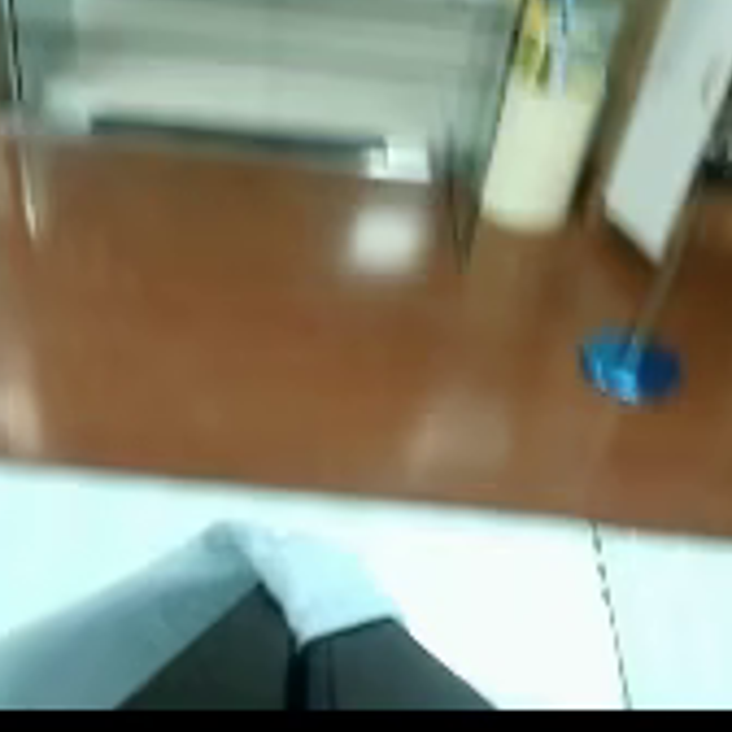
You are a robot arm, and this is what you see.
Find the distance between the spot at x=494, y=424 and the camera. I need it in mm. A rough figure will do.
1542 mm
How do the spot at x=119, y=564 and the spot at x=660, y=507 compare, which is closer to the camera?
the spot at x=119, y=564
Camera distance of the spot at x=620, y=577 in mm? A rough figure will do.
933 mm
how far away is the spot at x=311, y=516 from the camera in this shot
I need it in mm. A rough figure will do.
939 mm
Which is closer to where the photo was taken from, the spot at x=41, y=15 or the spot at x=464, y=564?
the spot at x=464, y=564
